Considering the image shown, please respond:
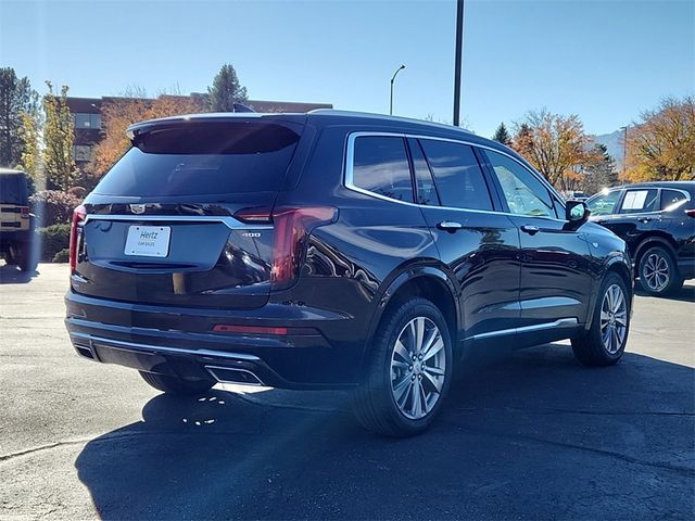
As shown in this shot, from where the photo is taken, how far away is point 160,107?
4816 cm

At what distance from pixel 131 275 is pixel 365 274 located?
1.22 metres

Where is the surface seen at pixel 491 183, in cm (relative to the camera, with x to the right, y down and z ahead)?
(102, -54, 502)

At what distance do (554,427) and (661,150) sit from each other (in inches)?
1752

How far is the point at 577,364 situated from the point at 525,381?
982 mm

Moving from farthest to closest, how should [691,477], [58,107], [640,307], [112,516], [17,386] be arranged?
[58,107] → [640,307] → [17,386] → [691,477] → [112,516]

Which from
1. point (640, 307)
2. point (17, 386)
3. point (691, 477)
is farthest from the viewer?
point (640, 307)

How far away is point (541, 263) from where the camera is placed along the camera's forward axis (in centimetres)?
526

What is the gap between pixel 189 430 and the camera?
4219mm

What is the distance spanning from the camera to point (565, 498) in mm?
3305

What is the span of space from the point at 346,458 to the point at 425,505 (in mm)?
677

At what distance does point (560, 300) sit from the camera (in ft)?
18.0

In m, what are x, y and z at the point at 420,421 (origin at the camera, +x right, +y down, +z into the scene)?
(0.43, 0.95, 4.15)

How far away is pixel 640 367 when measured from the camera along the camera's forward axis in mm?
6168

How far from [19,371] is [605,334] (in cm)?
482

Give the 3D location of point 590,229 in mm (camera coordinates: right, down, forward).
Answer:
(2064, -263, 6004)

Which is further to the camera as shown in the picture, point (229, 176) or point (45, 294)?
point (45, 294)

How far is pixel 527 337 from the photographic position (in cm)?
516

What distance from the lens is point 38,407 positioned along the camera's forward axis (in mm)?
4559

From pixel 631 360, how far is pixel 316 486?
4.15m

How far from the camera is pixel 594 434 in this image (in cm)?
423

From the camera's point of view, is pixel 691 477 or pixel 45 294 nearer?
pixel 691 477

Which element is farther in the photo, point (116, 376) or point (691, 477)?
point (116, 376)
